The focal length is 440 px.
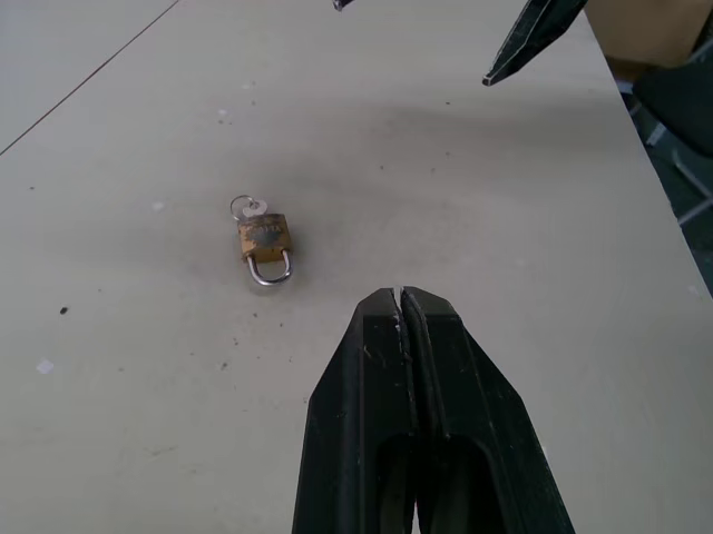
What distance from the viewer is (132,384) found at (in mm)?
164

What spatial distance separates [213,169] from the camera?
9.69 inches

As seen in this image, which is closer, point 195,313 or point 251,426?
point 251,426

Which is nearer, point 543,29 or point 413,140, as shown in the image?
point 543,29

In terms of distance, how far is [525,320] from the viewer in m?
0.20

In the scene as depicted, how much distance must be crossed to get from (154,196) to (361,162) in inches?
4.54

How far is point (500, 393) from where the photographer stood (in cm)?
6.5

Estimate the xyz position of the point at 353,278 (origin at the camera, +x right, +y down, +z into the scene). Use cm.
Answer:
(-0.1, 0.4, 20.5)

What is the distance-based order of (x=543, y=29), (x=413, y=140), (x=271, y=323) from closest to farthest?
(x=543, y=29) → (x=271, y=323) → (x=413, y=140)

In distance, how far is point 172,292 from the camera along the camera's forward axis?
192mm

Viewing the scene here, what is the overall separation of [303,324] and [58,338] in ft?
0.32

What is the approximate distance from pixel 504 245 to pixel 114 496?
0.20 metres

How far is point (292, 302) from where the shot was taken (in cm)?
19.4

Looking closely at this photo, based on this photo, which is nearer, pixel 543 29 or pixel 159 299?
pixel 543 29

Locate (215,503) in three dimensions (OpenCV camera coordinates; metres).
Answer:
(-0.045, 0.075, 0.140)

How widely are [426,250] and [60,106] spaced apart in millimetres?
248

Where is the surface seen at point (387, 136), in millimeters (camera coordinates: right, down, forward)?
(20, -85, 278)

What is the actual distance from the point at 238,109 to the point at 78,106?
10.0cm

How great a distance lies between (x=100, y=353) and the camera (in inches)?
6.74

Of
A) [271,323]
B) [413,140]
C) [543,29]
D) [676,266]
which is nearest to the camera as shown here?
[543,29]

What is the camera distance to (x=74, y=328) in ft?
0.58

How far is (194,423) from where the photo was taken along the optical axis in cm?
15.6

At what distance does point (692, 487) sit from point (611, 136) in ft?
0.77
